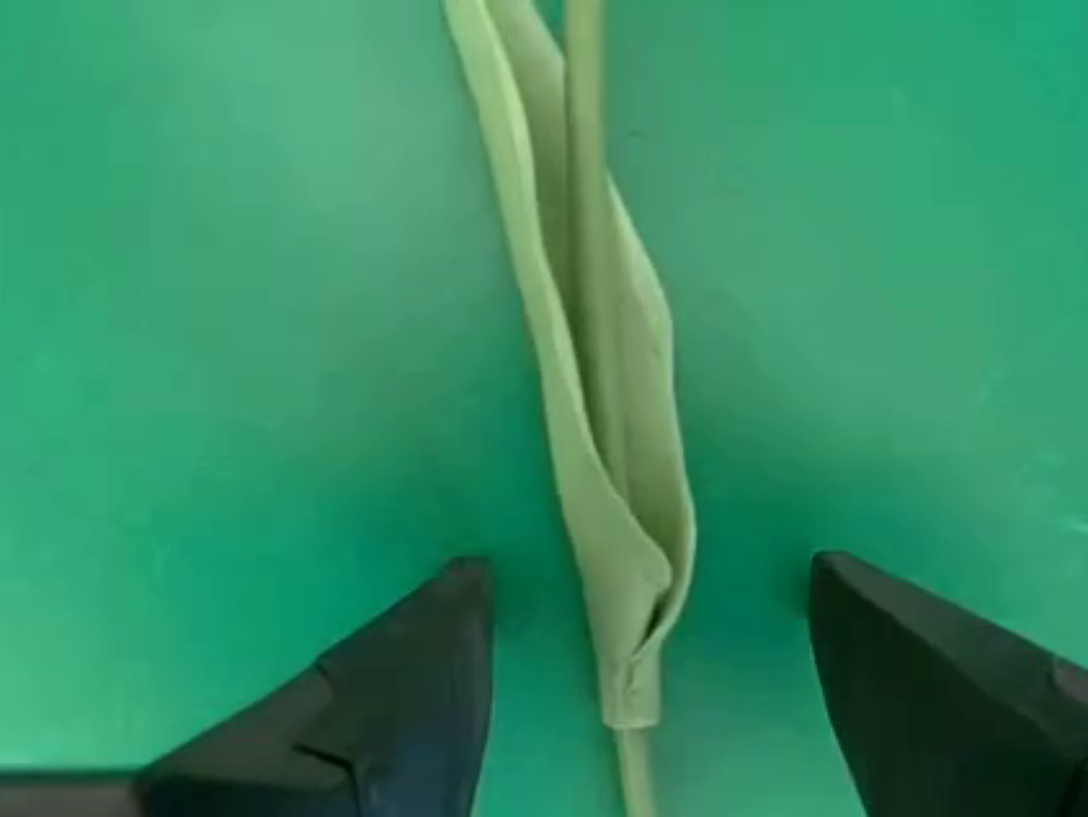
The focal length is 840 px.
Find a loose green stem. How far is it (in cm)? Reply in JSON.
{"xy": [614, 465], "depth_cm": 10.4}
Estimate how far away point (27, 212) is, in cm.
10.3
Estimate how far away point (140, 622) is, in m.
0.108
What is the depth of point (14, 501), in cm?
10.6
